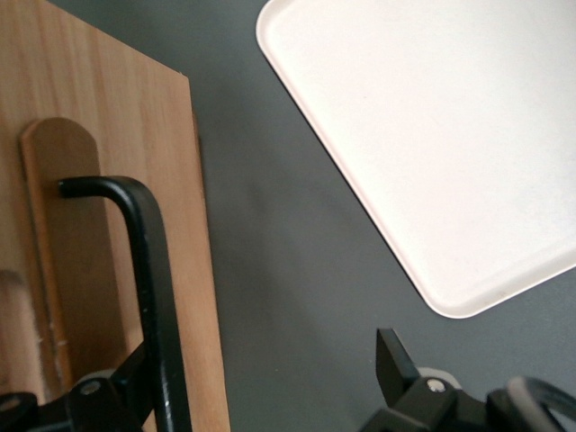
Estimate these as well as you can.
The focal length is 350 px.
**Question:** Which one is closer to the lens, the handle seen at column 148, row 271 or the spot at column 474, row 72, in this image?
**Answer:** The handle seen at column 148, row 271

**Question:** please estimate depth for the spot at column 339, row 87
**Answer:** About 0.358 m

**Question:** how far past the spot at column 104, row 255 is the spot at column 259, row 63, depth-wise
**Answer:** About 0.231 m

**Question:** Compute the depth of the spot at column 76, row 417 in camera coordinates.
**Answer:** About 0.086 m

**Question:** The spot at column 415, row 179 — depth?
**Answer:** About 0.355 m

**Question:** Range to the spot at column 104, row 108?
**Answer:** About 0.154 m

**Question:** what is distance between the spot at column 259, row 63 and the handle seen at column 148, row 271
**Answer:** About 0.318 m

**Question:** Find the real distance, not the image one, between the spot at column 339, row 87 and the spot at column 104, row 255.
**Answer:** About 0.291 m

